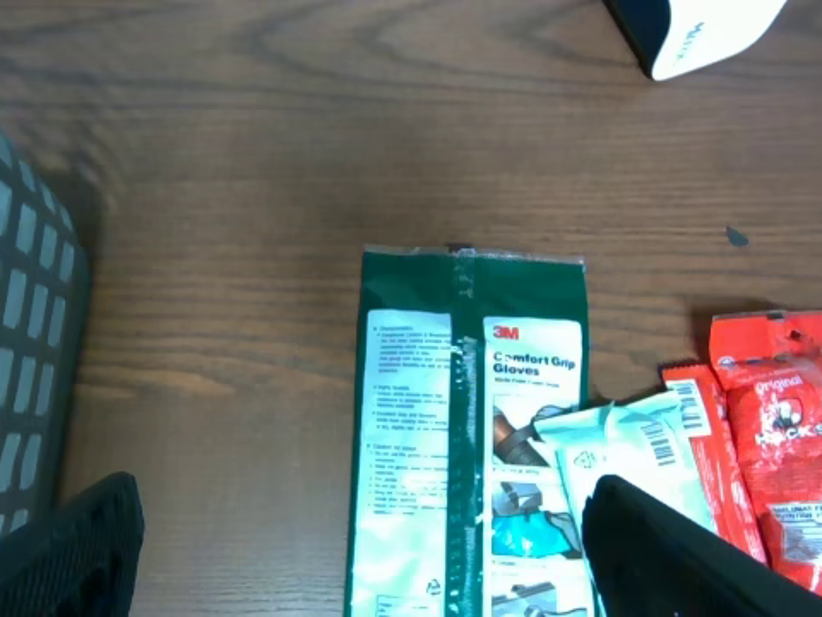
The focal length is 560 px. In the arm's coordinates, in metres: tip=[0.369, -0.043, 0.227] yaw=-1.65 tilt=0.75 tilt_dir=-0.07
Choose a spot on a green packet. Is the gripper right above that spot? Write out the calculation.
Green packet: at (475, 333)
Going straight down, the gripper lands at: (356, 484)
Error right in the picture ≈ 0.069 m
Error up in the picture ≈ 0.087 m
Picture right, in the arm's axes = (cos(yaw), sin(yaw)) = (cos(-1.65), sin(-1.65)) = (-0.079, -0.997)
Picture up, in the arm's axes = (-sin(yaw), cos(yaw)) = (0.997, -0.079)
Move = error right * picture right + error up * picture up = 0.069 * (-0.079, -0.997) + 0.087 * (0.997, -0.079) = (0.081, -0.076) m
Goal = tip + move = (0.369, -0.043) + (0.081, -0.076) = (0.450, -0.119) m
Length of the move = sqrt(0.081^2 + (-0.076)^2) = 0.111 m
Lined up (within 0.02 m)? 0.111 >= 0.02, so no
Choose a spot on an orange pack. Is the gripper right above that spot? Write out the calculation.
Orange pack: at (809, 365)
Going straight down, the gripper lands at: (356, 484)
Error right in the picture ≈ 0.251 m
Error up in the picture ≈ 0.065 m
Picture right, in the arm's axes = (cos(yaw), sin(yaw)) = (cos(-1.65), sin(-1.65)) = (-0.079, -0.997)
Picture up, in the arm's axes = (-sin(yaw), cos(yaw)) = (0.997, -0.079)
Move = error right * picture right + error up * picture up = 0.251 * (-0.079, -0.997) + 0.065 * (0.997, -0.079) = (0.045, -0.255) m
Goal = tip + move = (0.369, -0.043) + (0.045, -0.255) = (0.414, -0.298) m
Length of the move = sqrt(0.045^2 + (-0.255)^2) = 0.259 m
Lined up (within 0.02 m)? 0.259 >= 0.02, so no
